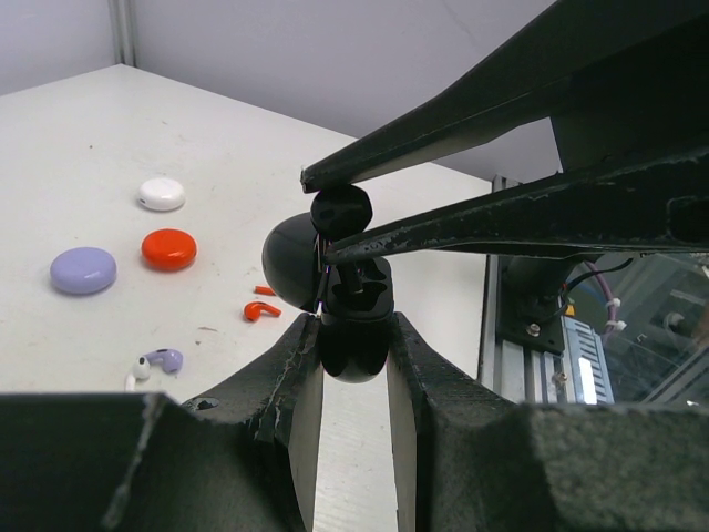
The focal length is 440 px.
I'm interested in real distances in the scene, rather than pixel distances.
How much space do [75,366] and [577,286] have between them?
54.1cm

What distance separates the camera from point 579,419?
3.3 centimetres

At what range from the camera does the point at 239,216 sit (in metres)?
0.499

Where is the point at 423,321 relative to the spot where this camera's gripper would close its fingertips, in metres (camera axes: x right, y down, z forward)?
(0.068, 0.033, 0.281)

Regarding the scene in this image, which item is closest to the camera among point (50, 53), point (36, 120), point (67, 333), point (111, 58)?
point (67, 333)

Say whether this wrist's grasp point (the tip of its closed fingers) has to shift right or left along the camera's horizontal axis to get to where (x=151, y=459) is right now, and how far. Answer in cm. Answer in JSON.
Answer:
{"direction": "left", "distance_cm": 1.7}

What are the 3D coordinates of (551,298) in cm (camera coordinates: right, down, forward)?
(21.7, 3.1, 47.9)

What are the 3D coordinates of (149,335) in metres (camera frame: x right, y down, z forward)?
(-0.166, 0.052, 0.349)

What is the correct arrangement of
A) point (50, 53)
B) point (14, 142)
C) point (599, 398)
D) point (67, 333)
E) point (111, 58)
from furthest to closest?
1. point (111, 58)
2. point (50, 53)
3. point (14, 142)
4. point (599, 398)
5. point (67, 333)

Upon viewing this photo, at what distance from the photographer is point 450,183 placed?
68.7cm

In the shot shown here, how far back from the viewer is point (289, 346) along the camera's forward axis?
109 millimetres

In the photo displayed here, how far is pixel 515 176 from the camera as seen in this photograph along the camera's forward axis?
75.4 centimetres

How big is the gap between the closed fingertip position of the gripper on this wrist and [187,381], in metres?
0.225

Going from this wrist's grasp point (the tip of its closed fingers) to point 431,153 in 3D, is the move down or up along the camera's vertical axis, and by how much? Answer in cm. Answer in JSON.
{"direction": "up", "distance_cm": 4.5}

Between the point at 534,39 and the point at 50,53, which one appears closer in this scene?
the point at 534,39

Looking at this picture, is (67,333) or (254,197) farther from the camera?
(254,197)

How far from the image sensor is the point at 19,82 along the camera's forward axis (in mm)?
637

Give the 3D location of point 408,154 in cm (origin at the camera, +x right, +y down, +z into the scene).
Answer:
(1.2, -2.5, 9.6)

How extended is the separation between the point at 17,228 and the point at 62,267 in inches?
3.87

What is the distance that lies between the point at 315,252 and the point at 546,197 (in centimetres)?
5.8

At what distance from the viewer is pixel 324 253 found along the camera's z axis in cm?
11.7

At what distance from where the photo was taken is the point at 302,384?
92 mm

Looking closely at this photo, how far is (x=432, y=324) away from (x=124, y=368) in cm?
27.2

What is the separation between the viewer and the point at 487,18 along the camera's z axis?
24.85 inches

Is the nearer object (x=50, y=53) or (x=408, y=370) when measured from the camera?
(x=408, y=370)

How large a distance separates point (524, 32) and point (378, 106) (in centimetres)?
70.6

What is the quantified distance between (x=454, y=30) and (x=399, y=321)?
0.657 meters
